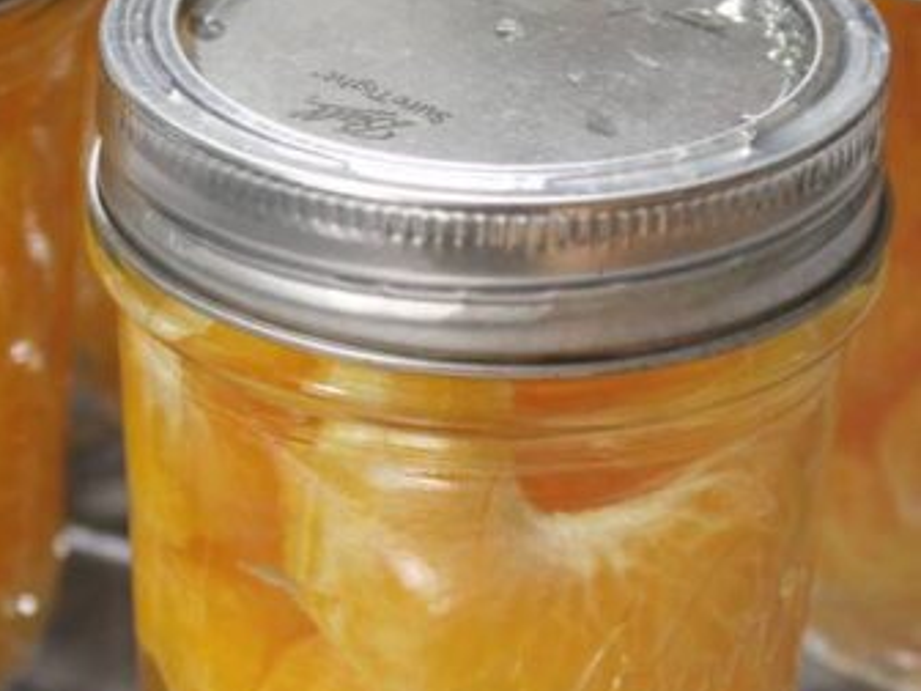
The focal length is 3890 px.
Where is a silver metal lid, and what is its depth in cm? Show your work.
Position in the image: (494, 127)
Edges: (105, 111), (878, 138)
Apparent size = sqrt((878 - 105)**2 + (138 - 111)**2) = 773 px
Actual size ~ 7.3 cm
Depth = focal length * actual size / apparent size = 3890 * 7.3 / 773 = 36.7 cm
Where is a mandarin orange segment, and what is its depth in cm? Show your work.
Position in the image: (530, 588)
Edges: (289, 560), (766, 615)
Apparent size = sqrt((766 - 289)**2 + (615 - 560)**2) = 480 px
Actual size ~ 4.5 cm
Depth = focal length * actual size / apparent size = 3890 * 4.5 / 480 = 36.5 cm
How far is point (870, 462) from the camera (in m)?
0.448
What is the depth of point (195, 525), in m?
0.382
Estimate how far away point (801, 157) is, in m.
0.355
